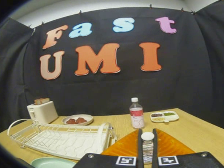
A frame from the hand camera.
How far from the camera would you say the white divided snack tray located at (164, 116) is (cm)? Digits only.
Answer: 58.9
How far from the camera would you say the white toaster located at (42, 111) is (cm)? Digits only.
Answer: 62.7
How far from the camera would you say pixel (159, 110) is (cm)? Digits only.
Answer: 80.0
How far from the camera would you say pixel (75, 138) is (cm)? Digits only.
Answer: 46.2
